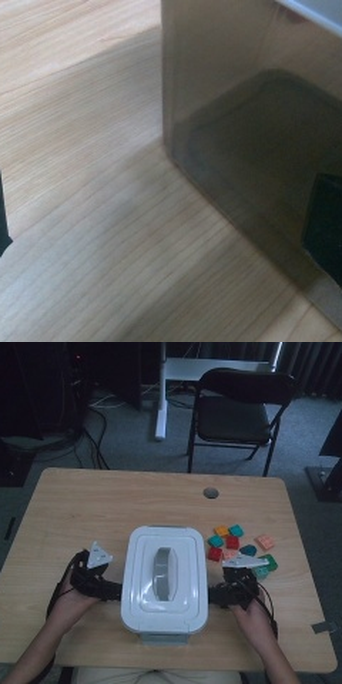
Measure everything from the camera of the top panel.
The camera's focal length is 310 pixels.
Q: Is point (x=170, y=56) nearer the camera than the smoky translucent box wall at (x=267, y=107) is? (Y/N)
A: N
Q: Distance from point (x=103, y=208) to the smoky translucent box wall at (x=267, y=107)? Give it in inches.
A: 4 inches
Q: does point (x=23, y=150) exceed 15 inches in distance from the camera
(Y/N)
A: N
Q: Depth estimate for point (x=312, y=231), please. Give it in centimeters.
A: 9 centimeters
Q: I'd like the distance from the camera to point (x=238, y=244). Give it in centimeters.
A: 16 centimeters
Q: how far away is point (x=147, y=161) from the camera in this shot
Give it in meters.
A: 0.18 meters
